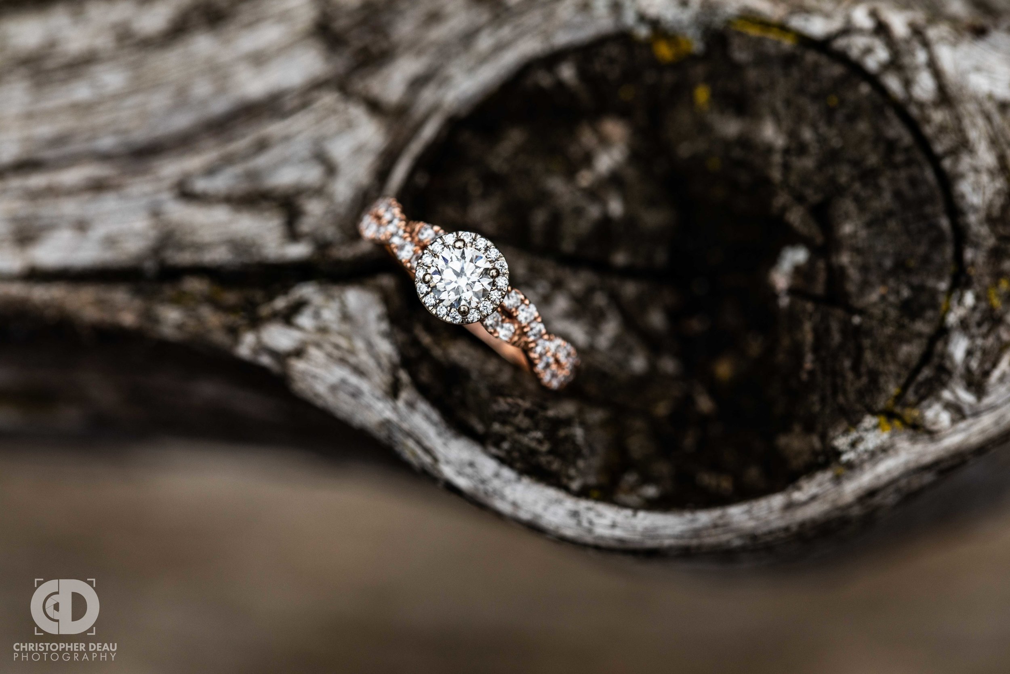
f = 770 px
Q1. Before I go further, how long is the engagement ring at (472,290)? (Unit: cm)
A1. 2.0 cm

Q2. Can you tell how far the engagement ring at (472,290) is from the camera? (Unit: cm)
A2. 5.9 cm

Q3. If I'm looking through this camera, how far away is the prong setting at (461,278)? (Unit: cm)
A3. 5.8 cm

